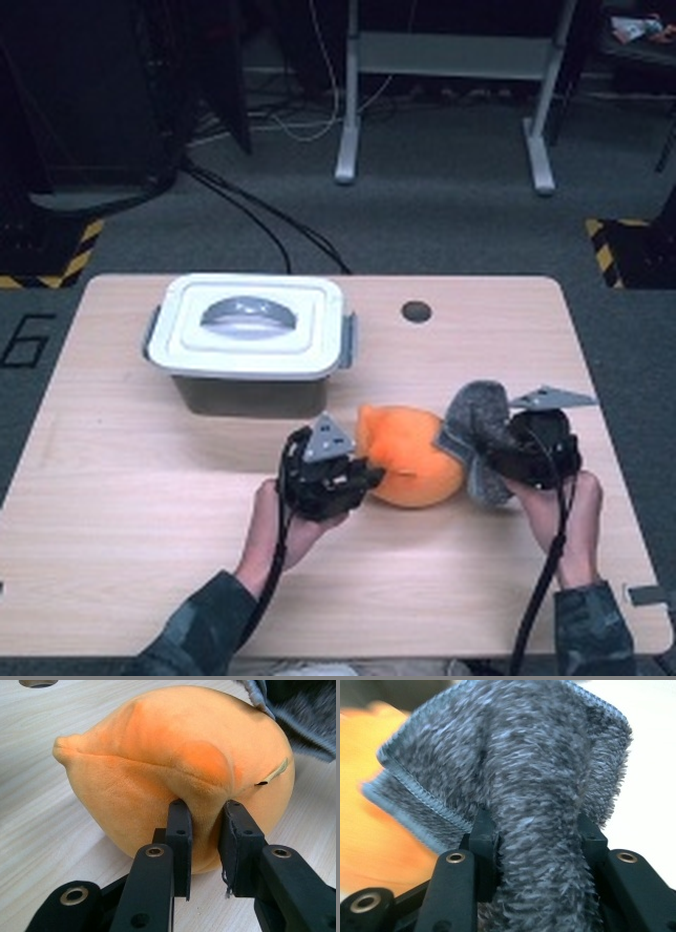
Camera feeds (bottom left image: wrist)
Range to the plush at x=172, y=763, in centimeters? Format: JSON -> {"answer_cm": 10}
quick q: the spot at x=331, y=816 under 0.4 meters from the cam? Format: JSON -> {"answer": true}
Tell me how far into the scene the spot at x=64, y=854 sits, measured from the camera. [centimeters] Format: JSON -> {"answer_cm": 18}
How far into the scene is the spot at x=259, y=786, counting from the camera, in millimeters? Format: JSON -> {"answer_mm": 112}
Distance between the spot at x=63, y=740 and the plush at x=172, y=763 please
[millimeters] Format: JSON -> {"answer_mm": 77}
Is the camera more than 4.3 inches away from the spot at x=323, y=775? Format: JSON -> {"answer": true}
